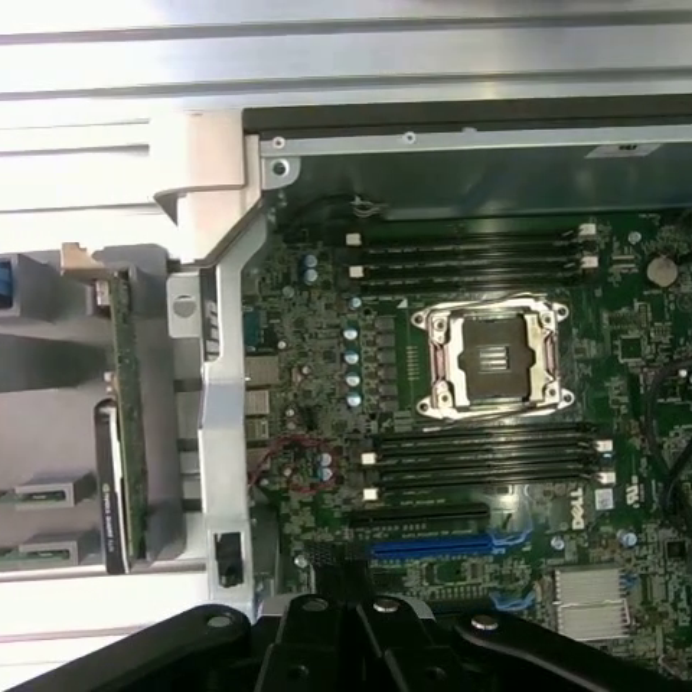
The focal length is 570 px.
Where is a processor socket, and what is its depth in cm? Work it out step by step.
Pixel: (490, 346)
Edge pixels: (431, 362), (556, 353)
Apparent span = √((556 - 431)² + (362 - 353)²) = 125 px
True span ≈ 8.1 cm
Distance = focal length × true span / apparent span = 570 × 8.1 / 125 = 36.9 cm
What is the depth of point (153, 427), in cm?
37.0
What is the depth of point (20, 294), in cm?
33.6
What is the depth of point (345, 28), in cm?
38.9
